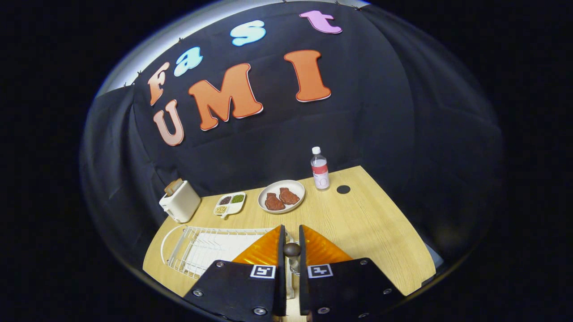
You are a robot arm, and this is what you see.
The wooden table seen at x=367, y=232 is how far from point x=219, y=172?
[1] 0.368 m
[2] 3.416 m
[3] 0.773 m
[4] 1.625 m

[3]

I'd like to know the distance between the round white plate seen at x=281, y=196 and point x=341, y=230.
[1] 0.277 m
[2] 0.031 m
[3] 0.064 m
[4] 0.133 m

[1]

Okay, the round white plate seen at x=281, y=196 versus the wooden table seen at x=367, y=232: which one's closer to the camera?
[1] the round white plate
[2] the wooden table

[2]

In this picture, how far from the camera is point x=206, y=236?
[1] 0.814 m
[2] 0.428 m

[2]

What is the distance between point x=262, y=117 and point x=312, y=204, measured point to point?
[1] 1.230 m
[2] 0.747 m
[3] 2.024 m
[4] 0.454 m

[4]

depth check: point x=312, y=204 vs point x=219, y=172, which is farther
[1] point x=312, y=204
[2] point x=219, y=172

[2]

